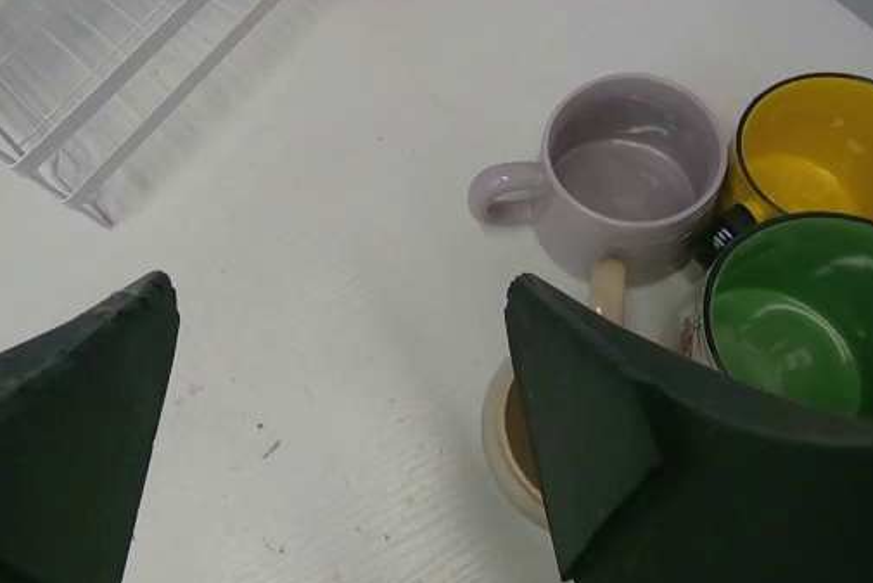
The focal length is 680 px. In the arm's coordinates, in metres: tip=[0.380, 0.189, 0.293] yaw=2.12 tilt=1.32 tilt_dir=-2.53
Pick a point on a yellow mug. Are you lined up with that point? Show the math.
Yellow mug: at (816, 142)
Where the gripper would land, going straight down: (458, 431)
Offset right in the image ~ 0.214 m
Offset up in the image ~ 0.147 m
Image right, in the arm's axes = (cos(yaw), sin(yaw)) = (cos(2.12), sin(2.12)) = (-0.522, 0.853)
Image up, in the arm's axes = (-sin(yaw), cos(yaw)) = (-0.853, -0.522)
Move = offset right * image right + offset up * image up = 0.214 * (-0.522, 0.853) + 0.147 * (-0.853, -0.522) = (-0.237, 0.106) m
Target = tip + move = (0.380, 0.189) + (-0.237, 0.106) = (0.143, 0.295) m
Distance to move = sqrt((-0.237)**2 + 0.106**2) = 0.260 m
Lined up (within 0.02 m)? 0.260 >= 0.02, so no
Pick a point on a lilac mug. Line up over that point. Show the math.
Lilac mug: at (624, 179)
Where the gripper would land, going straight down: (458, 431)
Offset right in the image ~ 0.114 m
Offset up in the image ~ 0.150 m
Image right, in the arm's axes = (cos(yaw), sin(yaw)) = (cos(2.12), sin(2.12)) = (-0.522, 0.853)
Image up, in the arm's axes = (-sin(yaw), cos(yaw)) = (-0.853, -0.522)
Move = offset right * image right + offset up * image up = 0.114 * (-0.522, 0.853) + 0.150 * (-0.853, -0.522) = (-0.187, 0.019) m
Target = tip + move = (0.380, 0.189) + (-0.187, 0.019) = (0.193, 0.208) m
Distance to move = sqrt((-0.187)**2 + 0.019**2) = 0.188 m
Lined up before moving (within 0.02 m)? 0.188 >= 0.02, so no
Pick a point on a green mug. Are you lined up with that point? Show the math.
Green mug: at (792, 315)
Where the gripper would land, going straight down: (458, 431)
Offset right in the image ~ 0.187 m
Offset up in the image ~ 0.055 m
Image right, in the arm's axes = (cos(yaw), sin(yaw)) = (cos(2.12), sin(2.12)) = (-0.522, 0.853)
Image up, in the arm's axes = (-sin(yaw), cos(yaw)) = (-0.853, -0.522)
Move = offset right * image right + offset up * image up = 0.187 * (-0.522, 0.853) + 0.055 * (-0.853, -0.522) = (-0.145, 0.131) m
Target = tip + move = (0.380, 0.189) + (-0.145, 0.131) = (0.235, 0.320) m
Distance to move = sqrt((-0.145)**2 + 0.131**2) = 0.195 m
Lined up (within 0.02 m)? 0.195 >= 0.02, so no
